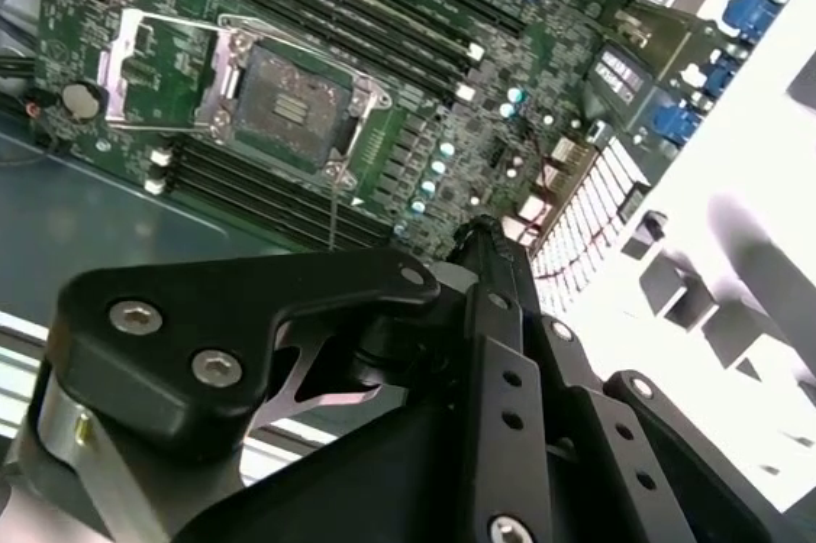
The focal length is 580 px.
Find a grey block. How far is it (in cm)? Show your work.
Pixel: (663, 283)
Edges: (646, 299), (676, 270)
Apparent size = sqrt((676 - 646)**2 + (299 - 270)**2) = 42 px
True size ~ 2.8 cm
Distance from the camera = focal length * true size / apparent size = 580 * 2.8 / 42 = 38.7 cm
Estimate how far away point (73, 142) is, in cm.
35.4
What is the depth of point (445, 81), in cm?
32.3
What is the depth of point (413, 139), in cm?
33.8
